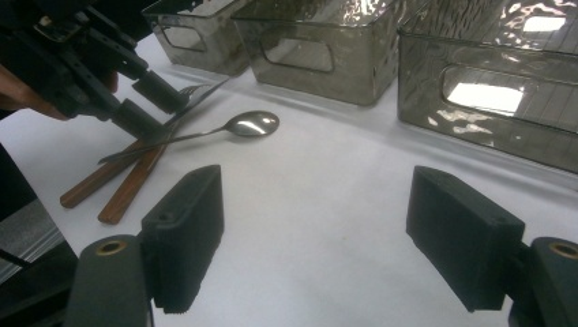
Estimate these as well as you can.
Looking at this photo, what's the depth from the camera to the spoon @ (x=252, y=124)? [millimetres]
Depth: 287 millimetres.
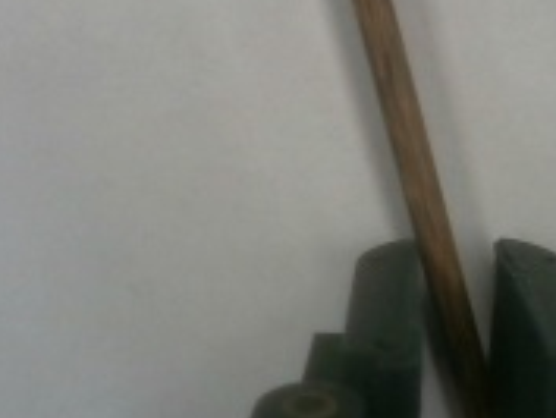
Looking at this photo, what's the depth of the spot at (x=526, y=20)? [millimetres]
Depth: 112 millimetres.
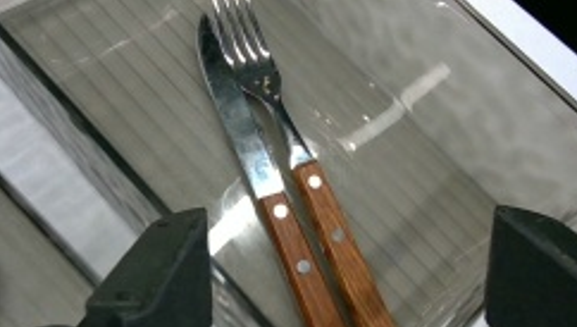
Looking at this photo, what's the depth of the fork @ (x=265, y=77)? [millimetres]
Depth: 273 millimetres.
